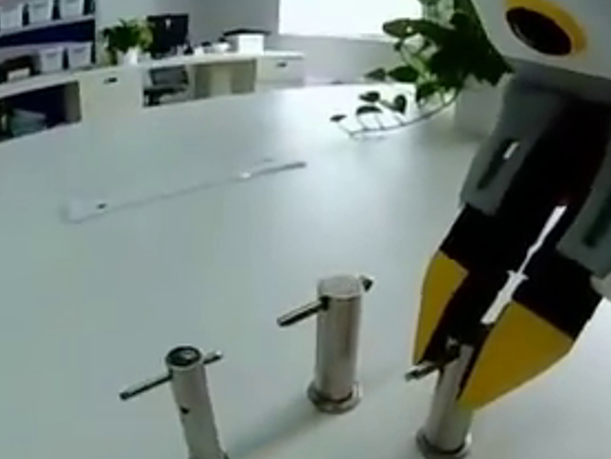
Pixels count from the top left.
Question: Looking at this photo, what's the depth of the surface at (65, 375)?
Answer: ~23.1 centimeters

Question: Looking at this photo, what's the depth of the surface at (576, 198)?
Answer: ~14.9 centimeters

Question: Looking at this photo, what's the depth of the surface at (339, 313)?
Answer: ~19.4 centimeters

Question: Looking at this photo, what's the depth of the surface at (226, 176)?
Answer: ~54.8 centimeters

Question: Looking at this photo, what's the depth of the surface at (262, 185)?
Answer: ~51.6 centimeters

Question: Looking at this photo, what's the depth of the surface at (182, 56)?
Answer: ~335.5 centimeters

